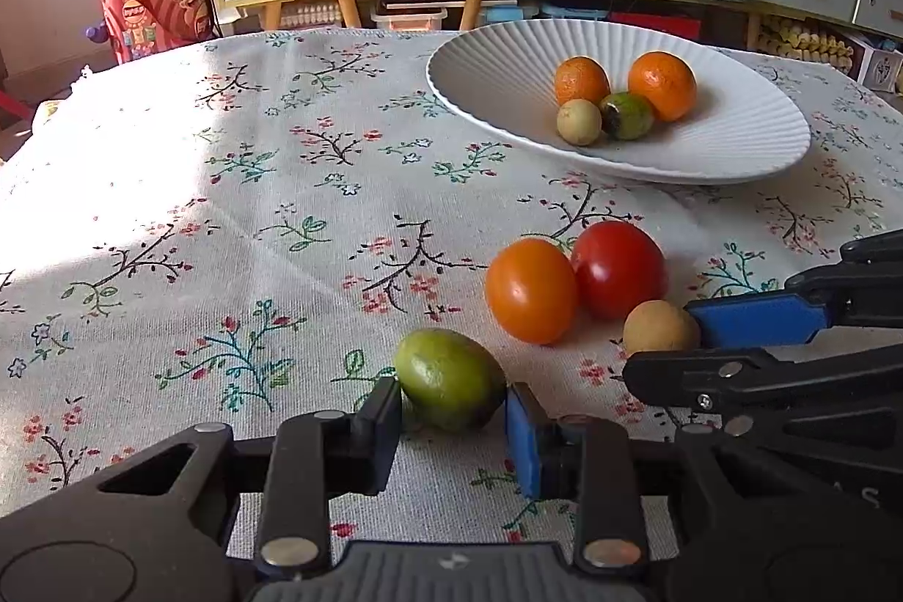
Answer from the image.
Input: If you removed whichever of the red tomato at (621, 270) or the green fruit at (454, 383) is further left in the image, which would remain?
Output: The red tomato.
Input: Does the red tomato at (621, 270) lie within pixel columns width / 2 to width?
Output: Yes.
